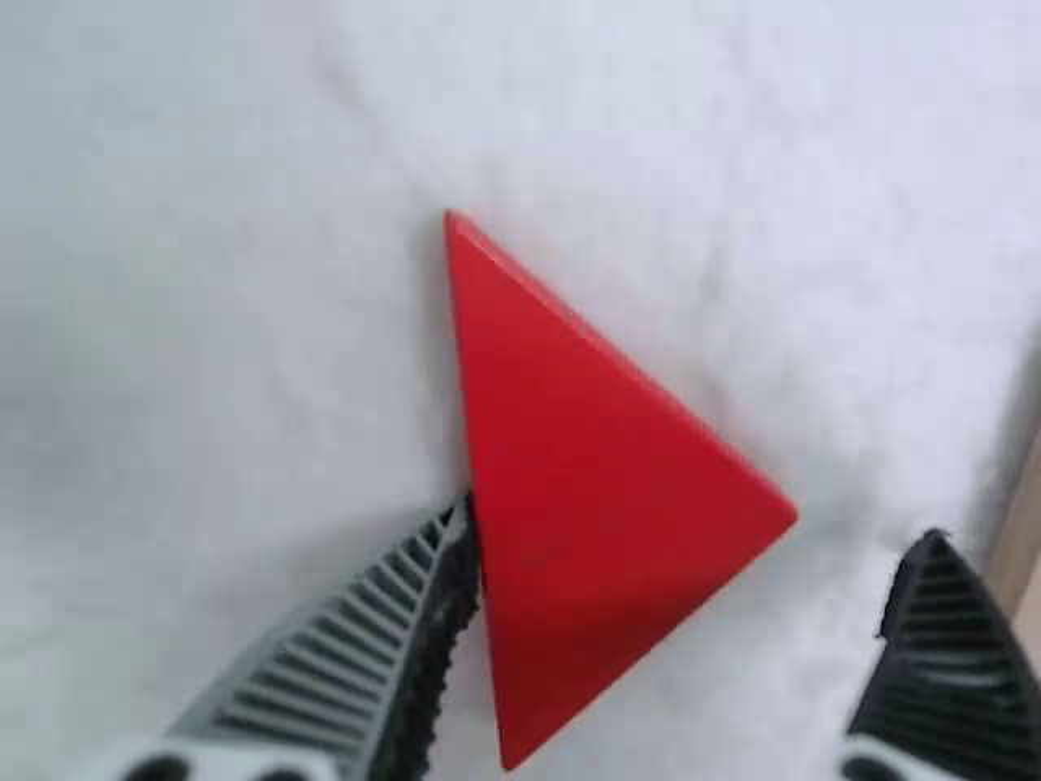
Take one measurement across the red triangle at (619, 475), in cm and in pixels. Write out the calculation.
Real size ~ 3.9 cm
Endpoints: (476, 491), (743, 463)
Size in pixels = sqrt((743 - 476)**2 + (491 - 463)**2) = 268 px
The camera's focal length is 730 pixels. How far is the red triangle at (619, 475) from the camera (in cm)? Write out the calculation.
Distance = focal length * real size / size in pixels = 730 * 3.9 / 268 = 10.6 cm
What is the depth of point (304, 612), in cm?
9.4
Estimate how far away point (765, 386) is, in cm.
10.6
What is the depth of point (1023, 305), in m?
0.097
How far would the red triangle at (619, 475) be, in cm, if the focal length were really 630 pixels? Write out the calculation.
Distance = focal length * real size / size in pixels = 630 * 3.9 / 268 = 9.2 cm
